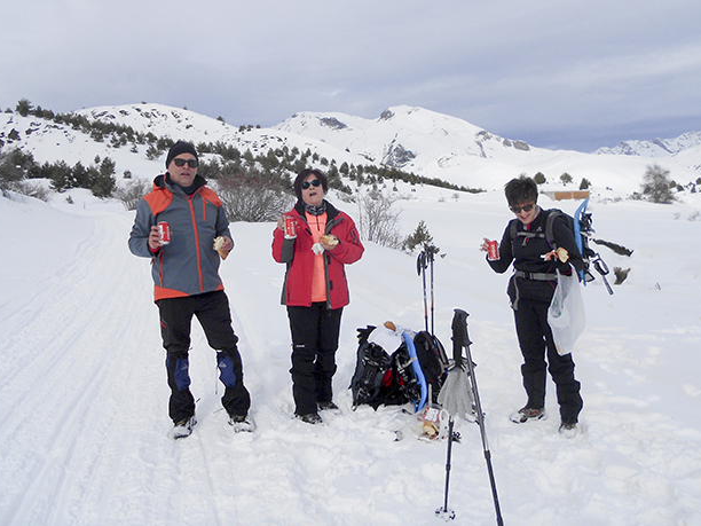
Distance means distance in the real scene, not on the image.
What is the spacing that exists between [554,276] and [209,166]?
80.9ft

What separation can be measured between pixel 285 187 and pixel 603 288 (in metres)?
13.4

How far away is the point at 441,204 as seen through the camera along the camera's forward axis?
24994mm

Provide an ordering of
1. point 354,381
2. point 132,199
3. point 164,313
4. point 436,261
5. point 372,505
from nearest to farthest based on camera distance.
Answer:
1. point 372,505
2. point 164,313
3. point 354,381
4. point 436,261
5. point 132,199

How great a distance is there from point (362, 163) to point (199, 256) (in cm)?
3429

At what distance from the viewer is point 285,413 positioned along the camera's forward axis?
3660 mm

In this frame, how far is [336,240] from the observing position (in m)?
3.25

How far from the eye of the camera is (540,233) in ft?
11.1

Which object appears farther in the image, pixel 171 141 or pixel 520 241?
pixel 171 141

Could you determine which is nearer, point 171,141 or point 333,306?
point 333,306

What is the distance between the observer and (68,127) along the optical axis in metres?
33.7

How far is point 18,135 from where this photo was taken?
31053 mm

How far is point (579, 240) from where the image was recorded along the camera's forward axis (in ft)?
10.8

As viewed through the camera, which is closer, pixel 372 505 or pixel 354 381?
pixel 372 505

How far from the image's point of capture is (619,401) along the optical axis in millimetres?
3735

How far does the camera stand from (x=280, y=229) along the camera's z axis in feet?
11.2

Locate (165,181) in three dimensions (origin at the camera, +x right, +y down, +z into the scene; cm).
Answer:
(-136, -60, 318)

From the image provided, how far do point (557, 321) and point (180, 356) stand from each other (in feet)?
9.41

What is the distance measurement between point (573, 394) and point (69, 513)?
346 centimetres

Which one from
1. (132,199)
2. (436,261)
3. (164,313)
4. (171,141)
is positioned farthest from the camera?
(171,141)

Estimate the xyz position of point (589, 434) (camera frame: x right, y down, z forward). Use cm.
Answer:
(183, 132, 328)

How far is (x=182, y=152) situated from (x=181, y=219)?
49cm

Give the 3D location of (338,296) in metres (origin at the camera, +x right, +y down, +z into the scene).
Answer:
(-0.10, 0.27, 3.56)
